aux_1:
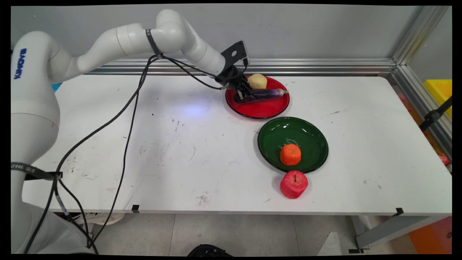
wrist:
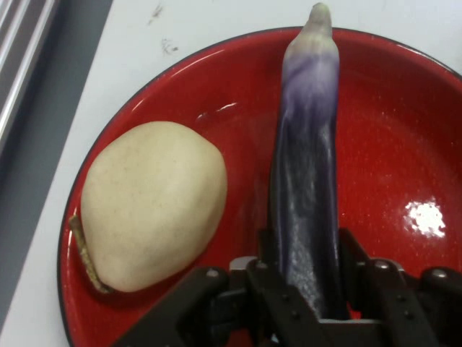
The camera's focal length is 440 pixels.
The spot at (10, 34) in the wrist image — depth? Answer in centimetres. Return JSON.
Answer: {"value_cm": 40.6}
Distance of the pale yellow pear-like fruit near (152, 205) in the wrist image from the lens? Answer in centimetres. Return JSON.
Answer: {"value_cm": 20.2}
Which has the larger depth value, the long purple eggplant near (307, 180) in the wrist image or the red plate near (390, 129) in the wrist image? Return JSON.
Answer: {"value": "red plate"}
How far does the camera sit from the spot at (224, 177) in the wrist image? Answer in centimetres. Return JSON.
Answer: {"value_cm": 23.5}
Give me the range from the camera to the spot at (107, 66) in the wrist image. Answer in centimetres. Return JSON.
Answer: {"value_cm": 32.3}
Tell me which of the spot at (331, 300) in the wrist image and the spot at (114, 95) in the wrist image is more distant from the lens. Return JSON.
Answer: {"value": "spot at (114, 95) in the wrist image"}
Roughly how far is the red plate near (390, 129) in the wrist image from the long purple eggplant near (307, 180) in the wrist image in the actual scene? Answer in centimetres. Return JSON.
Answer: {"value_cm": 11.2}
